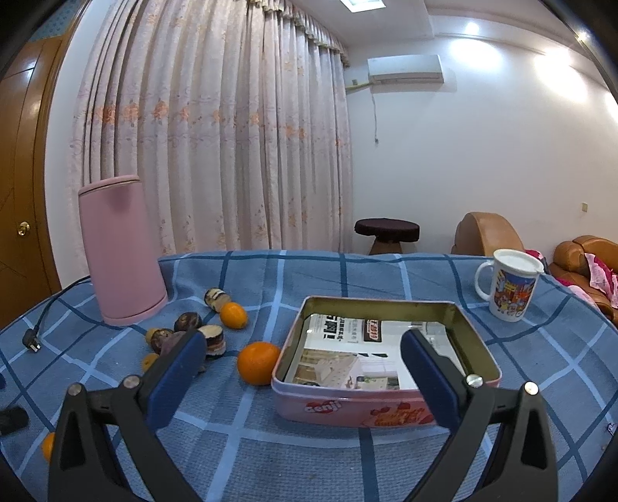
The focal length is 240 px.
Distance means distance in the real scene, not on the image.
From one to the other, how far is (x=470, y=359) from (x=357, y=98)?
282.5 centimetres

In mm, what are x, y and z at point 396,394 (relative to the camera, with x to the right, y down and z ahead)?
(69, 95, 144)

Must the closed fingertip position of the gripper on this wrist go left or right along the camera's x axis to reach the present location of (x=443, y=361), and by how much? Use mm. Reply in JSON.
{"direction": "right", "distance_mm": 54}

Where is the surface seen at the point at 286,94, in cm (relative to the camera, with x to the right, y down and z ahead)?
(-11.9, -128.7, 145.7)

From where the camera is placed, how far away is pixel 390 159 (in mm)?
2241

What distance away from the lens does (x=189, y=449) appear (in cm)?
12.9

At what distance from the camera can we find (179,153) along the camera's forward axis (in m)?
0.978

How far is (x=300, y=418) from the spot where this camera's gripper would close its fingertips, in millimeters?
100

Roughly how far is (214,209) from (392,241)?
1508 millimetres

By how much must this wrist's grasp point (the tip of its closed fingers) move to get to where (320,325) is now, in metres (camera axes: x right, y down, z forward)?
(0.023, 0.042, 0.167)

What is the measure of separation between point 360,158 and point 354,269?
2.426 m

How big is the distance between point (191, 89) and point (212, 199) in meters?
0.662

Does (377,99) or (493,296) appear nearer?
(493,296)

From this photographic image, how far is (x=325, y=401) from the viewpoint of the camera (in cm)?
15.6

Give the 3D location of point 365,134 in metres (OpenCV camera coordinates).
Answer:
(0.709, -1.444, 2.280)

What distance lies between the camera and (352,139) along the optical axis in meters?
2.378

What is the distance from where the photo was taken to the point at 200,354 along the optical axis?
0.317ft

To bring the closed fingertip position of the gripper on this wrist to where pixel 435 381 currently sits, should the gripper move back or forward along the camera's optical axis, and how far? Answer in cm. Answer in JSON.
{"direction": "back", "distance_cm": 6.0}

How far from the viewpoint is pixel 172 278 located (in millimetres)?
403

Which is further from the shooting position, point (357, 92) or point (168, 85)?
point (357, 92)

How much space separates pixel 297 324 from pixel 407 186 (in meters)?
2.461

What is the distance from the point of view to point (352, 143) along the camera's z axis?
239.5cm

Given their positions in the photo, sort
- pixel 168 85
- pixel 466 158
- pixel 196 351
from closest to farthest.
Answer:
pixel 196 351
pixel 168 85
pixel 466 158

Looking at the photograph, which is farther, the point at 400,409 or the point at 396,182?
the point at 396,182

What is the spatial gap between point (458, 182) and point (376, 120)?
3.613 ft

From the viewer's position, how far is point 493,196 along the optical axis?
1.702 meters

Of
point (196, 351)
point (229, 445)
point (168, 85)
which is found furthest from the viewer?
point (168, 85)
